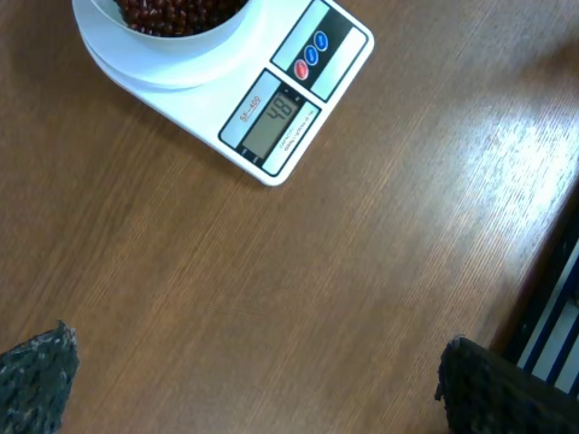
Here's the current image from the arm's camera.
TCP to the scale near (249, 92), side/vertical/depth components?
Left by 12 millimetres, up by 26 millimetres, forward by 245 millimetres.
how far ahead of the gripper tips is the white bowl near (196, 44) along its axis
203 millimetres.
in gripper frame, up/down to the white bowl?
Up by 62 millimetres.
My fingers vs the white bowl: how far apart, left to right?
Left by 44 millimetres.
